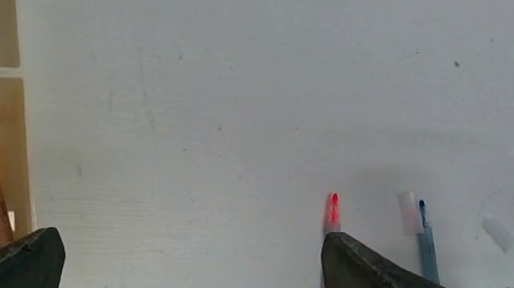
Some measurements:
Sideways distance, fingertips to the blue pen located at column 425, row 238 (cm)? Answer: 20 right
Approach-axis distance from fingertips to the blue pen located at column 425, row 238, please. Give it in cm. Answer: 15
